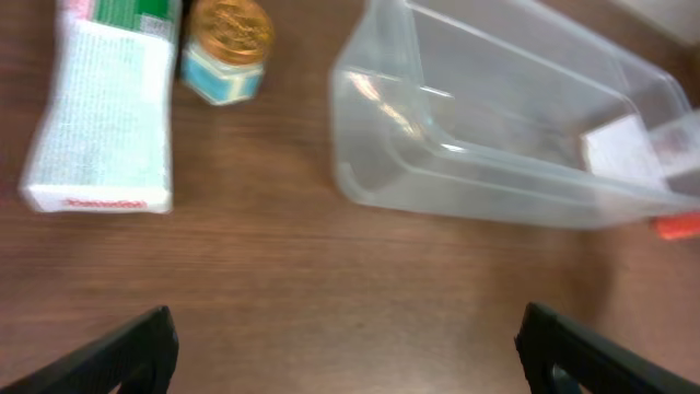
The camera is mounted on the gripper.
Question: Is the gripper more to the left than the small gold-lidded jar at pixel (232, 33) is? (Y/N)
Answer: N

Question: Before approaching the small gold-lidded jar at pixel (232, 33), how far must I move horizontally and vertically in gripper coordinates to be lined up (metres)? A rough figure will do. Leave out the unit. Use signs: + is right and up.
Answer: (-0.06, 0.07)

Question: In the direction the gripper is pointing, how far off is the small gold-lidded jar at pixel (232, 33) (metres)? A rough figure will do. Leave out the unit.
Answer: 0.12

